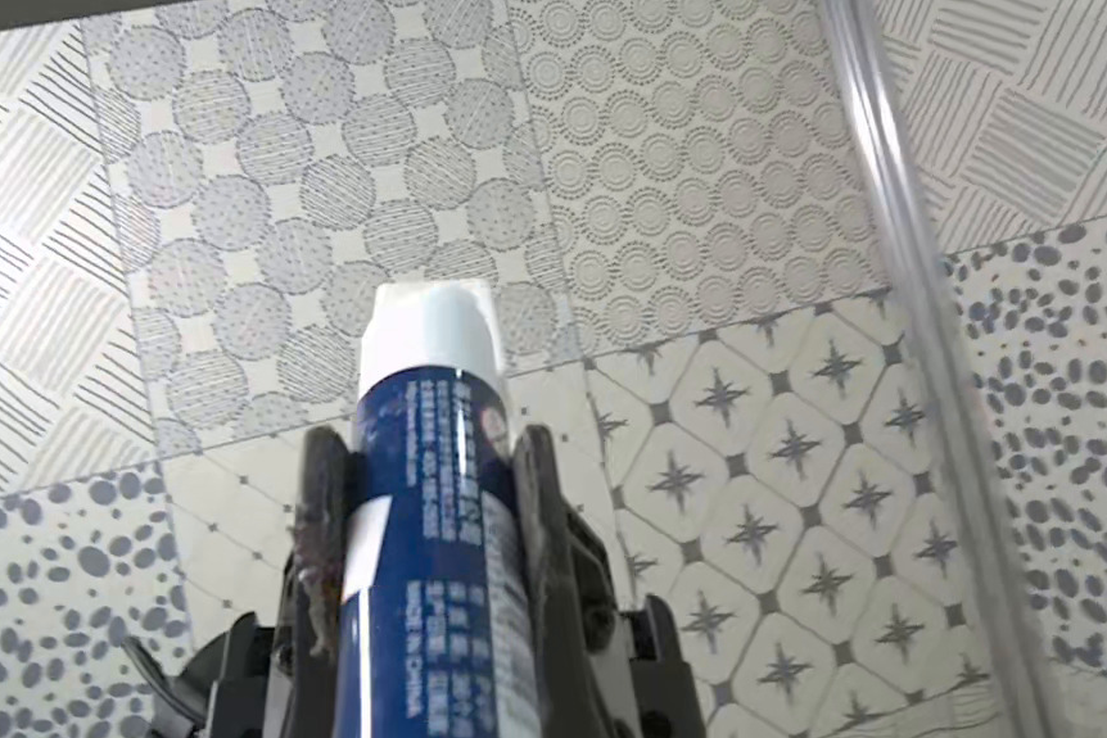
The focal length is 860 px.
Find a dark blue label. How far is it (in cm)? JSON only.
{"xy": [434, 662], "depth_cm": 9.7}
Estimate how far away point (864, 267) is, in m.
0.79
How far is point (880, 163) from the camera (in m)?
0.79
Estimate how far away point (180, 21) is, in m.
0.70
